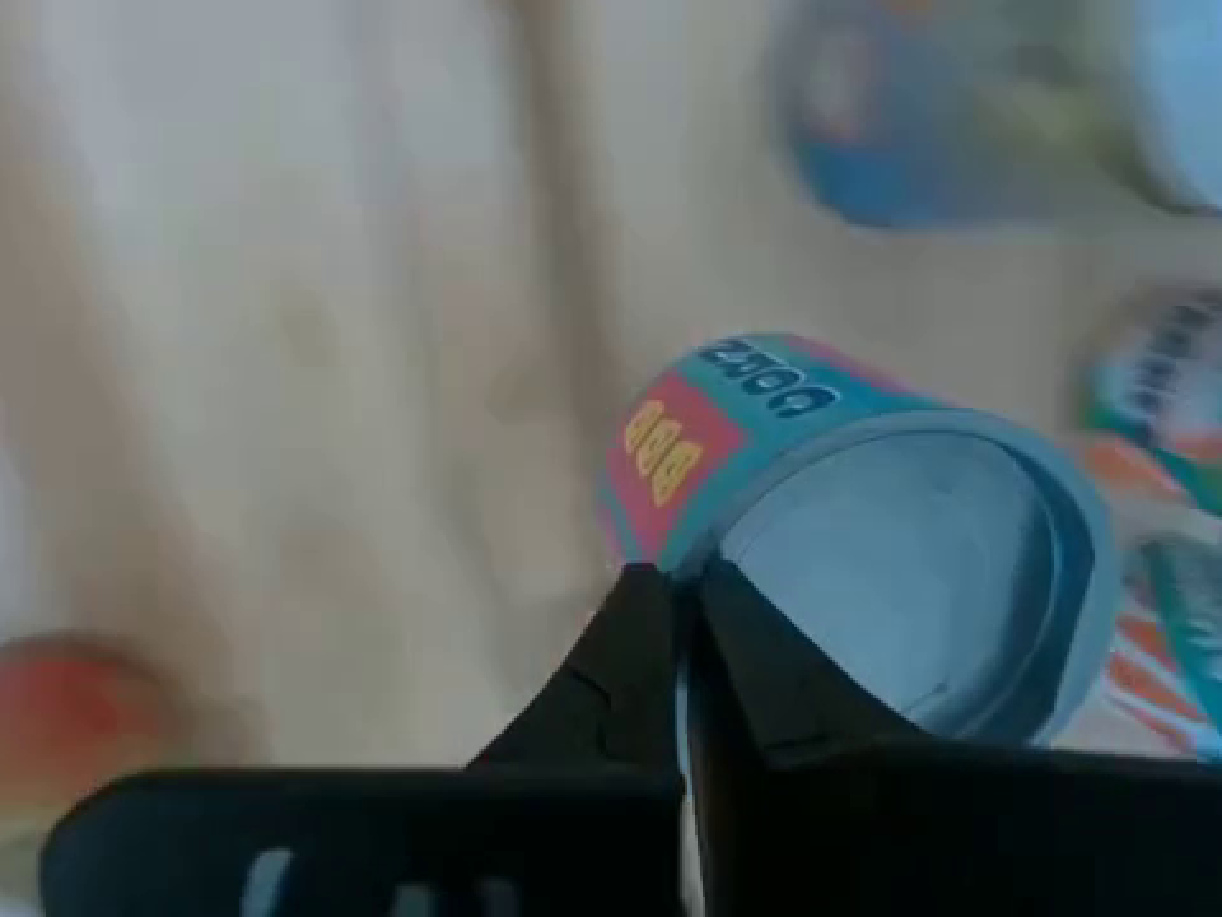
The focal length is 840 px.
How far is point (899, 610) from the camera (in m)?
0.124
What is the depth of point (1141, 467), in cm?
23.1
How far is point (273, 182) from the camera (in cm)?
21.4
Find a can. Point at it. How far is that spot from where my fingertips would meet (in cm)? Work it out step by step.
Where the fingertips would meet: at (655, 607), depth ~ 10.9 cm
Can: at (907, 520), depth ~ 11.9 cm
Forward = object depth - fingertip depth = 11.9 - 10.9 = 1.0 cm
Right of the fingertips ~ 3.7 cm
Down from the fingertips ~ -1.0 cm
Distance = sqrt(forward**2 + right**2 + down**2) = sqrt(1.0**2 + 3.7**2 + (-1.0)**2) = 4.0 cm
